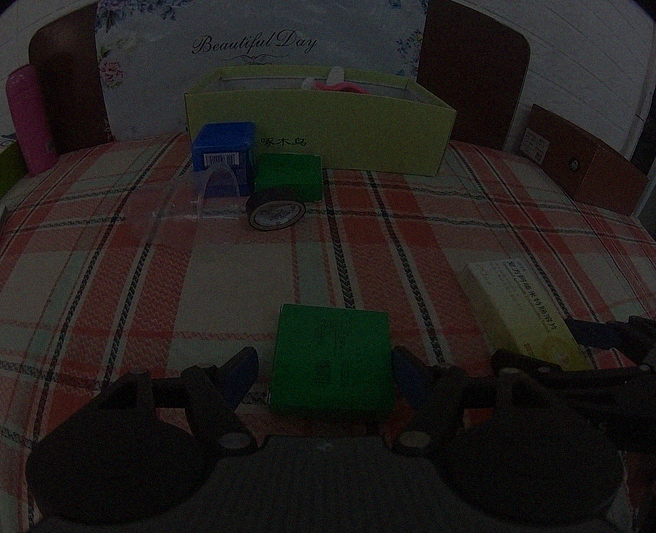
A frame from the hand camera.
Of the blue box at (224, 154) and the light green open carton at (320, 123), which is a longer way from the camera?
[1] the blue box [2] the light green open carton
2

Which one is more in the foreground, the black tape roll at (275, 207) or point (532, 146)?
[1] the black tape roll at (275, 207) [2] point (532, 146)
1

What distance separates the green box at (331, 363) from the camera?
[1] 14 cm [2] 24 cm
1

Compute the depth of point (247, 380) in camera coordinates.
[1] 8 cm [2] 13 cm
2

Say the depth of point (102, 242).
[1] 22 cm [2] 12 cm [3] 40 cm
1

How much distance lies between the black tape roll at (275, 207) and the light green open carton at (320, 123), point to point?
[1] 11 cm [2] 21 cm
1

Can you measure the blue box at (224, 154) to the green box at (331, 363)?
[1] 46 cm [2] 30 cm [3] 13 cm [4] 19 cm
4

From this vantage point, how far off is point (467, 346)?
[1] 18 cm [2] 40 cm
1

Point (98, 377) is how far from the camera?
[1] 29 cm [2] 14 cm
2

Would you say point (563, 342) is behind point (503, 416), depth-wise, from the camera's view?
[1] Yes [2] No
1

